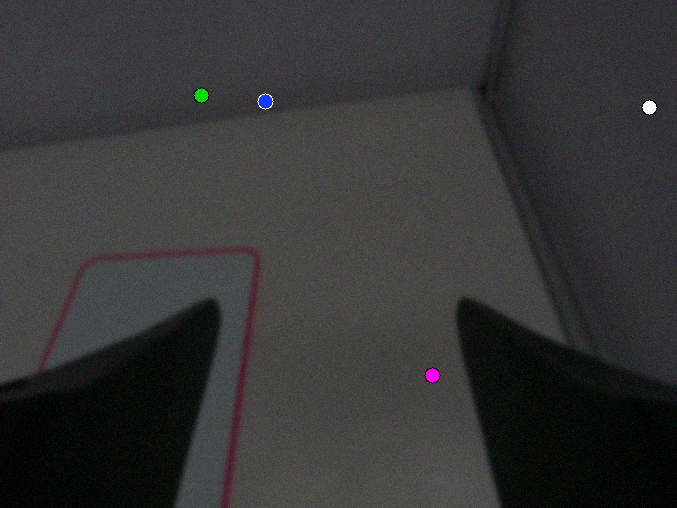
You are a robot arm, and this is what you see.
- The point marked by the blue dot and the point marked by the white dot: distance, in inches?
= 24.0
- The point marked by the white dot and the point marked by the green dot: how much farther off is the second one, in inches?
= 14.9
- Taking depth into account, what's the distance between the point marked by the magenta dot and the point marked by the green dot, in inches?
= 25.3
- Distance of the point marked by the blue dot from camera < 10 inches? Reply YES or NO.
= NO
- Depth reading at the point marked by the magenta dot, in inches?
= 18.7
